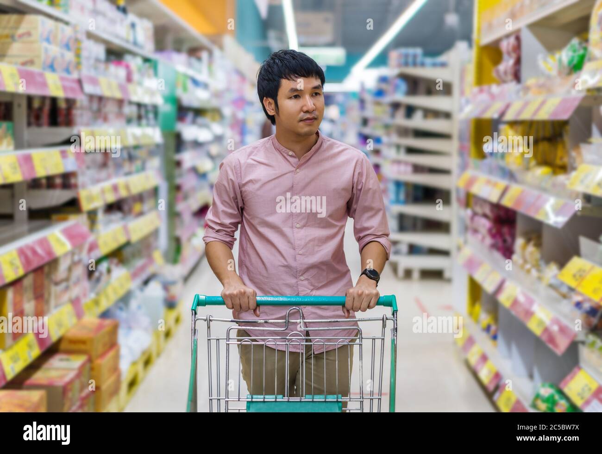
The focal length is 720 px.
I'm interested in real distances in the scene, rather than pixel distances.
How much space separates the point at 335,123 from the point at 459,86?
23.5 meters

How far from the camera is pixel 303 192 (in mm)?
2020

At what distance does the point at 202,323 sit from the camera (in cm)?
468

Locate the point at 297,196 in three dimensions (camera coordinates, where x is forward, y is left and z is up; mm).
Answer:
(2023, 8, 86)

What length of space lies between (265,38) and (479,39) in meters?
20.3

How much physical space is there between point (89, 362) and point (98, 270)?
0.71 m

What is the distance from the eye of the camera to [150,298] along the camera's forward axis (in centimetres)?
476

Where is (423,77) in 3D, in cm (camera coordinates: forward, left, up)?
(776, -133, 162)

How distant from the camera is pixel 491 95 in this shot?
160 inches

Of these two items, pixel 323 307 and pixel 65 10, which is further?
pixel 65 10

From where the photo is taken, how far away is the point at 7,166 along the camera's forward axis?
2465 mm

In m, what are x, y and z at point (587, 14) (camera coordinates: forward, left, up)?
(3.37, -1.35, 1.00)

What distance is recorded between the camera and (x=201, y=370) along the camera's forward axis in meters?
4.35

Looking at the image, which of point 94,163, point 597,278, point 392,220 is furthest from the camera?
point 392,220

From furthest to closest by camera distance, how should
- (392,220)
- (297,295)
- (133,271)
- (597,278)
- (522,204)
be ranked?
(392,220) → (133,271) → (522,204) → (597,278) → (297,295)

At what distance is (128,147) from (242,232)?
2.78 metres

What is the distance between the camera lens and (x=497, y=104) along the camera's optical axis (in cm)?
377

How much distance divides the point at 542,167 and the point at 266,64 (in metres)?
1.80

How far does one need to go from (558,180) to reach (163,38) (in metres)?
4.97

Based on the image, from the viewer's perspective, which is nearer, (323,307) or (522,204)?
(323,307)

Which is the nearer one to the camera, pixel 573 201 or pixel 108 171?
pixel 573 201

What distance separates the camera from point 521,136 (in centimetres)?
372
